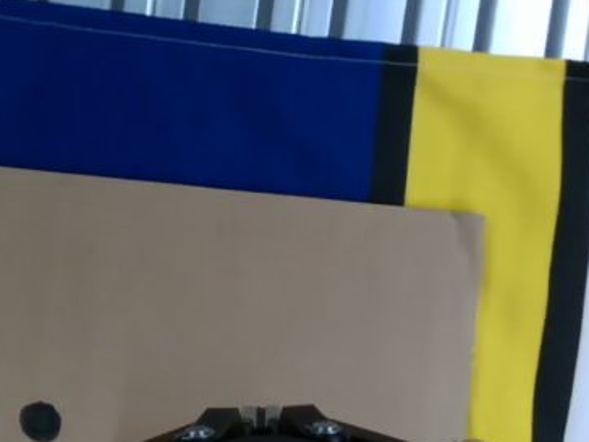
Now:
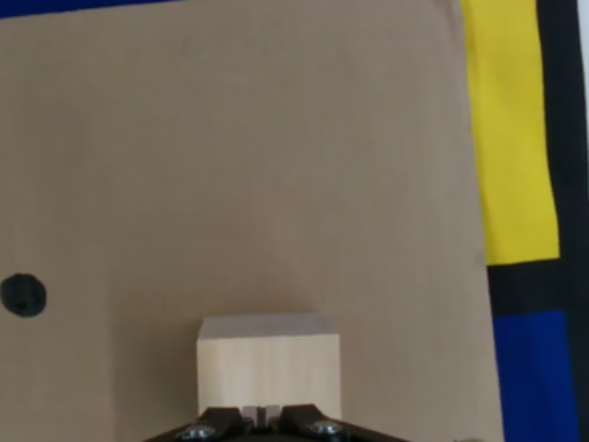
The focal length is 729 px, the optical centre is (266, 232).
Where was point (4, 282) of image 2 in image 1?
[25, 407]
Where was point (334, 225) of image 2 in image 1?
[330, 416]
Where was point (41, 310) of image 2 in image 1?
[54, 437]
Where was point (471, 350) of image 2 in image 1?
out of view
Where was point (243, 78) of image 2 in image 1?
[278, 269]
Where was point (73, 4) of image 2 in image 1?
[143, 173]
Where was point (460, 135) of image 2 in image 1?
[459, 359]
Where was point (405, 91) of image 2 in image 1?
[418, 310]
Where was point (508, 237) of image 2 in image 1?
out of view
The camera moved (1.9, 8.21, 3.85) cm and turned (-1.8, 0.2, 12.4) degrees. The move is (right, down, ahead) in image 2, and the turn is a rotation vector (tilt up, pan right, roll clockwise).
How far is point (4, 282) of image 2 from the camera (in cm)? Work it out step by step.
Match in image 1: (25, 407)
Lens distortion: small
Without the rotation = (25, 407) rotated by (1.8, -0.2, -12.4) degrees = (65, 431)
Parallax in y = 431 − 282 = 149 px
Pixels from centre = 431 − 232 = 199 px
Depth = (focal length × move down − pixels from centre × move ahead) / parallax = (729 × 8.21 − 199 × 3.85) / 149 = (5985.09 − 766.15) / 149 = 5218.94 / 149 = 35.0 cm
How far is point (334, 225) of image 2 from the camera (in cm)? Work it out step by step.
Match in image 1: (330, 416)
Lens distortion: small
Without the rotation = (330, 416) rotated by (1.8, -0.2, -12.4) degrees = (362, 374)
Parallax in y = 374 − 225 = 149 px
Pixels from centre = 374 − 232 = 142 px
Depth = (focal length × move down − pixels from centre × move ahead) / parallax = (729 × 8.21 − 142 × 3.85) / 149 = (5985.09 − 546.7) / 149 = 5438.39 / 149 = 36.5 cm
